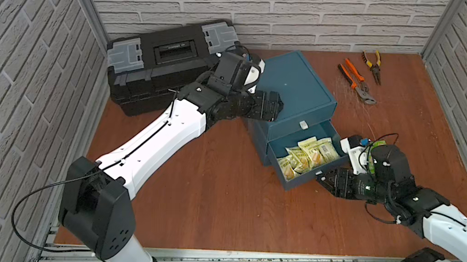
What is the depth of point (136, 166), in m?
0.467
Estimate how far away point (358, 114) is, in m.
1.070
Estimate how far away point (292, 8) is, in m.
1.126
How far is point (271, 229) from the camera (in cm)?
84.3
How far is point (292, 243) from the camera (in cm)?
82.4
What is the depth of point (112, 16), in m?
1.147
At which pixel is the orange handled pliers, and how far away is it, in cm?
(357, 82), 114.5 cm
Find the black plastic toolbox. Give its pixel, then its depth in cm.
(145, 72), 93.8 cm
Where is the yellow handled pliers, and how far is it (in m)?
(376, 68), 1.185 m
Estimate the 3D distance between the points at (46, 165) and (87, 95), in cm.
29.9
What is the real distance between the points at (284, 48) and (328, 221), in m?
0.649
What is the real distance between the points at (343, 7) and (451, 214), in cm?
73.6
